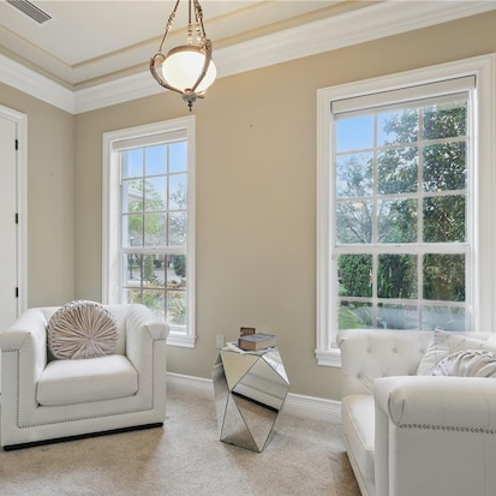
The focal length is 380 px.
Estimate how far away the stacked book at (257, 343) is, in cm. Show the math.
Opposite edges: (238, 346), (276, 338)
Actual span ≈ 24.4 cm
Span in the image = √((276 − 238)² + (346 − 338)²) = 39 px
Distance = focal length × actual span / span in the image = 380 × 24.4 / 39 = 237.7 cm
